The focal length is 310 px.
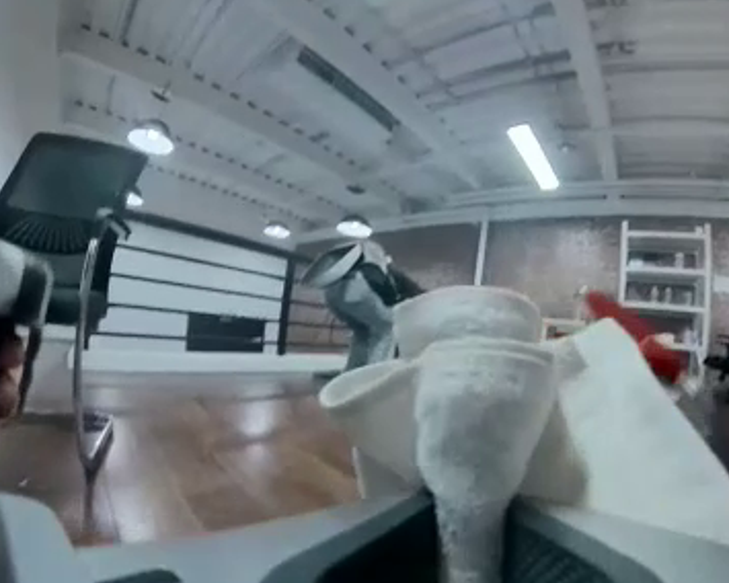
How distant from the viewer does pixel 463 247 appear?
4999 mm

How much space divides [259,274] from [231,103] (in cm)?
276.7

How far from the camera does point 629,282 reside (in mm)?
3023

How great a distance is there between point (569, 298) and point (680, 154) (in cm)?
244.6

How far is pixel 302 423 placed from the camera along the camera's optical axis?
1.369 m

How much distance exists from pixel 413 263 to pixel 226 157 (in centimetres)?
386.4

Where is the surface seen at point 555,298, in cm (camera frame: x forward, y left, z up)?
(378.6, -263.0, -5.1)

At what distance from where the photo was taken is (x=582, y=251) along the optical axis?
361.8cm

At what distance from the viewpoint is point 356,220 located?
4861 mm

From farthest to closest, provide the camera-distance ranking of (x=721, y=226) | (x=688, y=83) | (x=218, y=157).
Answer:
(x=218, y=157) → (x=721, y=226) → (x=688, y=83)

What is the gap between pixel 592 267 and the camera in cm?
346.8

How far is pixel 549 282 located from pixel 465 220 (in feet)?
5.984

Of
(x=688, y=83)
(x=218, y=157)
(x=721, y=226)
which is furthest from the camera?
(x=218, y=157)

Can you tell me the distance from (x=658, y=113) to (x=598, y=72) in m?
1.168

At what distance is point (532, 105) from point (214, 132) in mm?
4593

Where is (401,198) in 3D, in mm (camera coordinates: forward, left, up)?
(5953, -647, 1791)

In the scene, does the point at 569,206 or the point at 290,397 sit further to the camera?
the point at 569,206

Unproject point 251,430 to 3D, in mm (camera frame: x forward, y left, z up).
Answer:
(1240, 484, -541)

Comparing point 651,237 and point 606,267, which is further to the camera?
point 606,267

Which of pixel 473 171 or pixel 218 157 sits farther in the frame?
pixel 218 157

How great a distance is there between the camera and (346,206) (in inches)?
274.73

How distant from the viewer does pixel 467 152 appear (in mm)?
4010

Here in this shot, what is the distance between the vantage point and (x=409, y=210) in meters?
6.014
